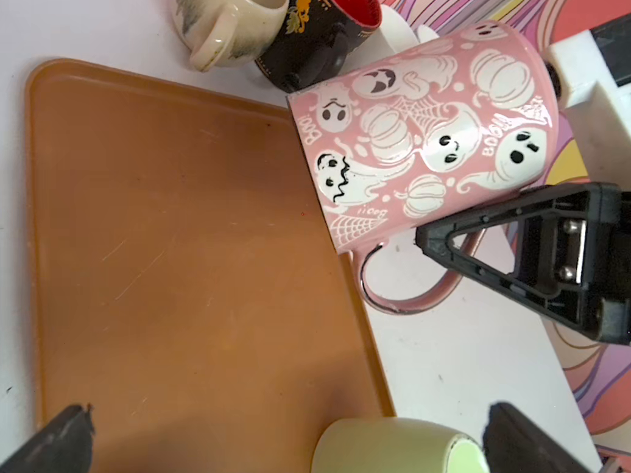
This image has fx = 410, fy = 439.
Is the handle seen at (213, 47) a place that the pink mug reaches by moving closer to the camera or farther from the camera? Farther.
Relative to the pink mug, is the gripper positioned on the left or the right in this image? Left.
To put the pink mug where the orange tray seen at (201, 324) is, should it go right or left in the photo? Left.
